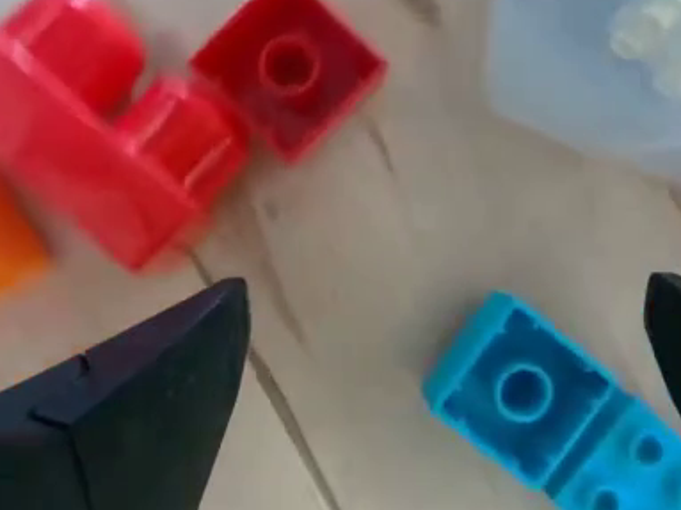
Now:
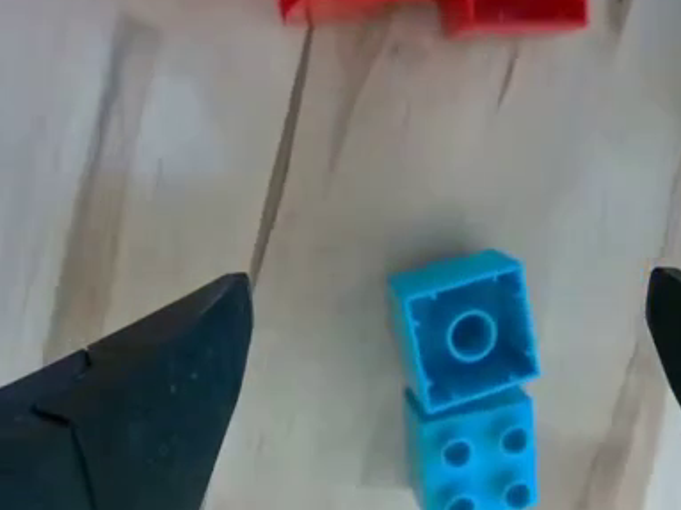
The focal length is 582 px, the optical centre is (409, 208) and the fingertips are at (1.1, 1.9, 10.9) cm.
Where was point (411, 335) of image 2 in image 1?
[464, 432]
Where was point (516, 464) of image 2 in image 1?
[671, 465]
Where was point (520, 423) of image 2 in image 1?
[643, 428]
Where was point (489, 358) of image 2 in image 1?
[560, 396]
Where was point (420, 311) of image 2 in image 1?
[459, 407]
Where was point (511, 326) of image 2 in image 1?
[561, 353]
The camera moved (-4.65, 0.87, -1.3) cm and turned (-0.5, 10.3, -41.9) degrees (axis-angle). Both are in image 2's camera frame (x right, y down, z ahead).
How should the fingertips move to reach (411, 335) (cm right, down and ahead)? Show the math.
Same point in image 1: (464, 432)
Lens distortion: small
Corrected for the turn = (464, 432) rotated by (0.5, -10.3, 41.9) degrees = (203, 374)
Shift in x = 203 - 411 = -208 px
Pixels from centre = 203 - 409 = -206 px
Depth = (focal length * move right - pixels from centre * move ahead) / shift = (582 * (-4.65) - (-206) * (-1.3)) / (-208) = (-2706.3 - 267.8) / (-208) = -2974.1 / (-208) = 14.3 cm
Right of the camera = (x - centre x) * depth / focal length = (411 - 409) * 14.3 / 582 = 0.0 cm
Down from the camera = (y - centre y) * depth / focal length = (335 - 208) * 14.3 / 582 = 3.1 cm
Offset = (right, down, depth) - fingertips = (0.0, 3.1, 14.3) - (1.1, 1.9, 10.9) = (-1.1, 1.2, 3.4) cm
Would the fingertips close on that exact spot? no
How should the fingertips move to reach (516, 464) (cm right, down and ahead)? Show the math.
Same point in image 1: (671, 465)
Lens distortion: small
Corrected for the turn = (671, 465) rotated by (0.5, -10.3, 41.9) degrees = (339, 521)
Shift in x = 339 - 516 = -177 px
Pixels from centre = 339 - 409 = -70 px
Depth = (focal length * move right - pixels from centre * move ahead) / shift = (582 * (-4.65) - (-70) * (-1.3)) / (-177) = (-2706.3 - 91) / (-177) = -2797.3 / (-177) = 15.8 cm
Right of the camera = (x - centre x) * depth / focal length = (516 - 409) * 15.8 / 582 = 2.9 cm
Down from the camera = (y - centre y) * depth / focal length = (464 - 208) * 15.8 / 582 = 6.9 cm
Offset = (right, down, depth) - fingertips = (2.9, 6.9, 15.8) - (1.1, 1.9, 10.9) = (1.8, 5.0, 4.9) cm
Would the fingertips close on that exact spot? no
